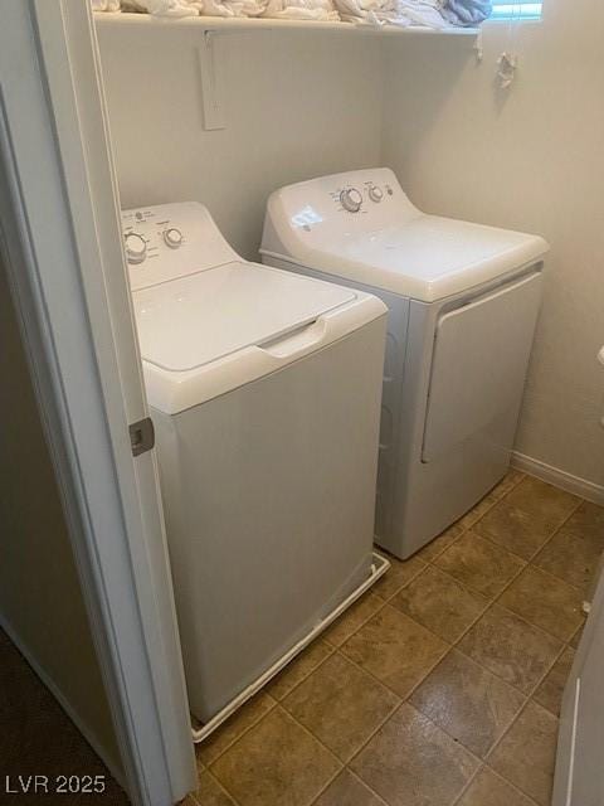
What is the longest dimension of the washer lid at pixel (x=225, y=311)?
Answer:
0.66 metres
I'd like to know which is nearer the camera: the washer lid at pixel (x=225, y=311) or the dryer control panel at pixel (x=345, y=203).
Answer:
the washer lid
